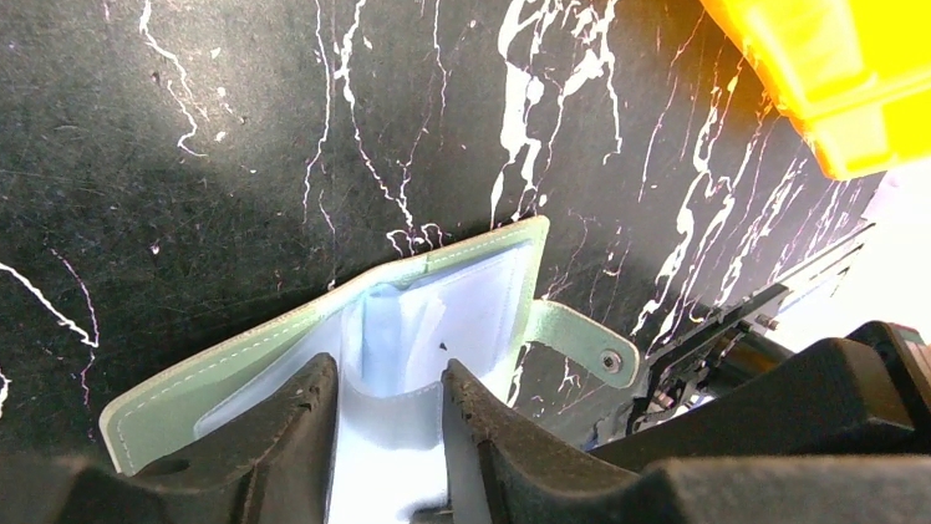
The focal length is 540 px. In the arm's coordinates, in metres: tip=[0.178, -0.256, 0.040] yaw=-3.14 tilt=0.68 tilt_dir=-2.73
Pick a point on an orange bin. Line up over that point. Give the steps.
Orange bin: pixel (834, 47)
Where the gripper would land: (344, 324)
Error right in the image ≈ 0.178 m
Error up in the image ≈ 0.066 m
Image right, in the arm's axes = (cos(yaw), sin(yaw)) = (cos(-3.14), sin(-3.14)) = (-1.000, -0.002)
Image up, in the arm's axes = (-sin(yaw), cos(yaw)) = (0.002, -1.000)
Move = error right * image right + error up * image up = 0.178 * (-1.000, -0.002) + 0.066 * (0.002, -1.000) = (-0.178, -0.066) m
Goal = tip + move = (0.178, -0.256) + (-0.178, -0.066) = (0.000, -0.322) m
Distance to move = sqrt((-0.178)^2 + (-0.066)^2) = 0.190 m
Already lined up (within 0.02 m)? 0.190 >= 0.02, so no
